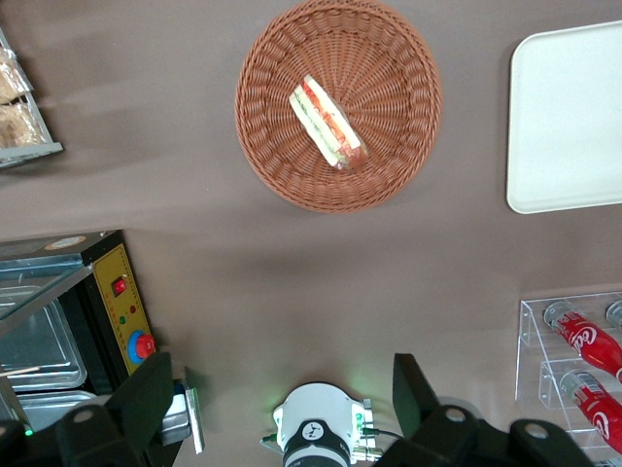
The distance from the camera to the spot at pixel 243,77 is twenty-one inches.
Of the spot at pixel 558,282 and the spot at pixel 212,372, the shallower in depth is the spot at pixel 558,282.
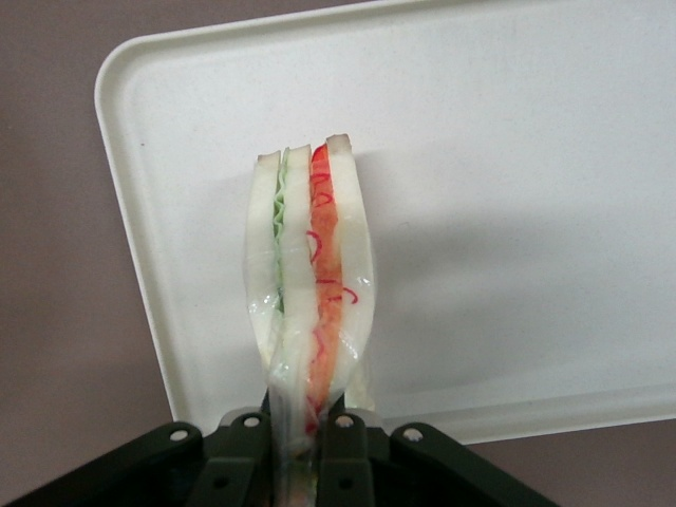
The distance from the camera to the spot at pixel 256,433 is four inches.
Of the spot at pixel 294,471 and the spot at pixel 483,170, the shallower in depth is the spot at pixel 294,471.
